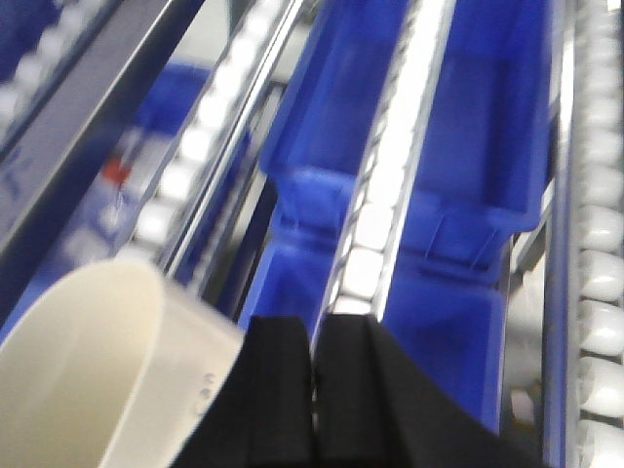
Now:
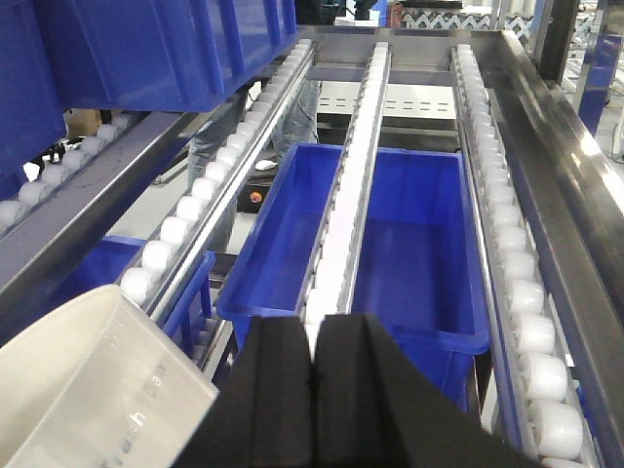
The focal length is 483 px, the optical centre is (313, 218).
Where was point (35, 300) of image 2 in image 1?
[75, 197]
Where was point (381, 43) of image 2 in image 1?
out of view
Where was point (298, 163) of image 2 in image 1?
out of view
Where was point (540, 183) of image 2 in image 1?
out of view
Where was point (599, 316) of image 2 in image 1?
out of view
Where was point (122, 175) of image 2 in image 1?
[150, 34]
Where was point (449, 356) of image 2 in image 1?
[494, 226]
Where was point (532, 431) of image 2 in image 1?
[577, 388]
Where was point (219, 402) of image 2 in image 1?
on the gripper
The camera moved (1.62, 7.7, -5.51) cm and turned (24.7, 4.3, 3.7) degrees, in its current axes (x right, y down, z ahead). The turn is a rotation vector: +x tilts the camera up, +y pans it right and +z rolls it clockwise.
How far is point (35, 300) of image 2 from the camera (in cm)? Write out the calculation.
Same point in image 1: (75, 197)
Lens distortion: small
With the camera's turn undone = (75, 197) rotated by (-24.7, -4.3, -3.7) degrees = (10, 439)
Parallax in y = 439 - 300 = 139 px
Pixels from centre = 439 - 218 = 221 px
Depth = (focal length * move down - pixels from centre * move ahead) / parallax = (483 * 7.7 - 221 * (-5.51)) / 139 = (3719.1 - (-1217.71)) / 139 = 4936.81 / 139 = 35.5 cm
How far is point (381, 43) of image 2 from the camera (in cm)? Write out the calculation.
Same point in image 1: out of view, so can't triangulate
Depth: about 92.0 cm
